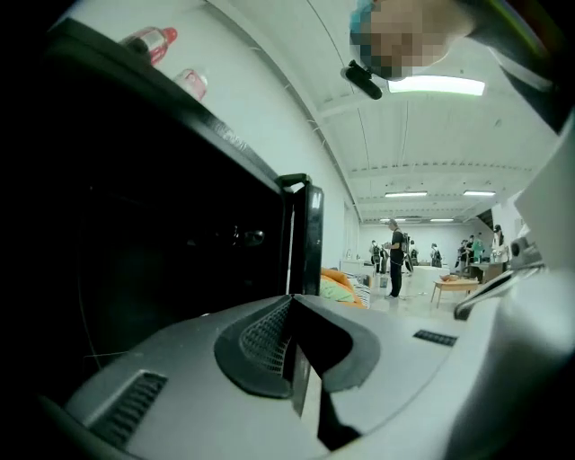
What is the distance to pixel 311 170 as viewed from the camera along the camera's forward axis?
1673 mm

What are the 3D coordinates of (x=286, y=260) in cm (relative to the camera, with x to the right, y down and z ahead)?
(-0.6, 5.1, 21.0)

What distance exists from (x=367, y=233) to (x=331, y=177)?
3.679 meters

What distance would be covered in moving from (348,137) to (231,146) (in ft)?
8.574

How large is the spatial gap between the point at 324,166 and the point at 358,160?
3.416 feet

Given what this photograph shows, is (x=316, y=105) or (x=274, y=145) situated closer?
(x=274, y=145)

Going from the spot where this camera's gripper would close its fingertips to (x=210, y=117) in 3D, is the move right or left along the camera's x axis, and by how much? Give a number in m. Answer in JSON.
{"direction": "left", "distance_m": 0.085}

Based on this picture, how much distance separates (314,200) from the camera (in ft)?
0.713

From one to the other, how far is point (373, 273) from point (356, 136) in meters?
2.584

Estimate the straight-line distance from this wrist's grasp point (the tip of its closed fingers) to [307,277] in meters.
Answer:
0.089

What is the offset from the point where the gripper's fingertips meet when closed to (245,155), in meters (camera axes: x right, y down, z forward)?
(-0.060, -0.140, 0.035)

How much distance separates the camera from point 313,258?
210 mm

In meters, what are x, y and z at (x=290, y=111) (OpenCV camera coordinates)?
(0.008, -1.339, 1.262)

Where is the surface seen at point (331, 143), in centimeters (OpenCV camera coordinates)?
(67.2, -140.6, 195.4)

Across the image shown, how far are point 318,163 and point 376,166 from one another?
1.725 meters

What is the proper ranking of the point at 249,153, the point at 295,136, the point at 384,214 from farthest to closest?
the point at 384,214
the point at 295,136
the point at 249,153

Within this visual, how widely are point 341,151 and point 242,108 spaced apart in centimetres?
221.8

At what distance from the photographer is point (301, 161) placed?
4.765ft

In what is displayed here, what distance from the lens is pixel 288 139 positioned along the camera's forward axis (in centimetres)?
123.3

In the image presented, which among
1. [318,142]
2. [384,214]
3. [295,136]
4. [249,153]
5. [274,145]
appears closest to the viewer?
[249,153]

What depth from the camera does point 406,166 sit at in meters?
2.273

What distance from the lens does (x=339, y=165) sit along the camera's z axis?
249.9 centimetres

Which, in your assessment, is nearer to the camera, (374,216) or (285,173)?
(285,173)

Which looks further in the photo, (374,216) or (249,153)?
(374,216)

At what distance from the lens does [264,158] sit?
0.954 m

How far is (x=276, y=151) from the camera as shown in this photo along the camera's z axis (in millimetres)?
1074
